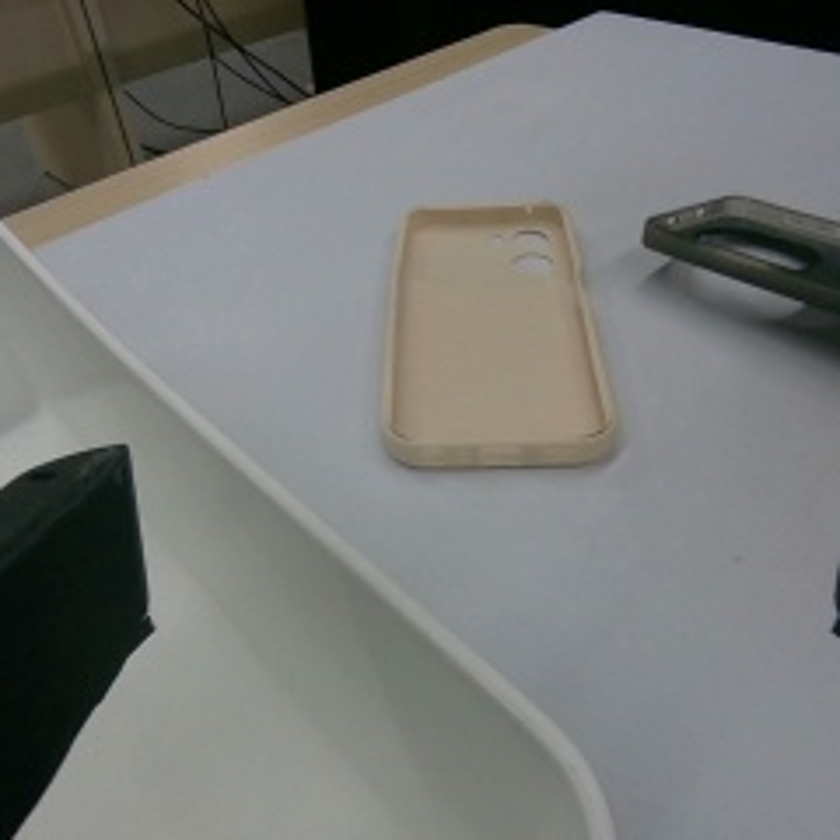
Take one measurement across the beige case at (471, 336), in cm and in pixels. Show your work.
True span ≈ 8.4 cm
Endpoints: (390, 336), (596, 336)
Apparent span = 596 − 390 = 206 px
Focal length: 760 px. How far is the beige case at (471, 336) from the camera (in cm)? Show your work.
Distance = focal length × true span ÷ apparent span = 760 × 8.4 ÷ 206 = 31.0 cm
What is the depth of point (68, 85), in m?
1.517
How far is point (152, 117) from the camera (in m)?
2.134
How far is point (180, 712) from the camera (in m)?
0.199
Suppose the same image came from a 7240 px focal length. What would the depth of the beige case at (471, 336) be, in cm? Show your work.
Distance = focal length × true span ÷ apparent span = 7240 × 8.4 ÷ 206 = 295.2 cm
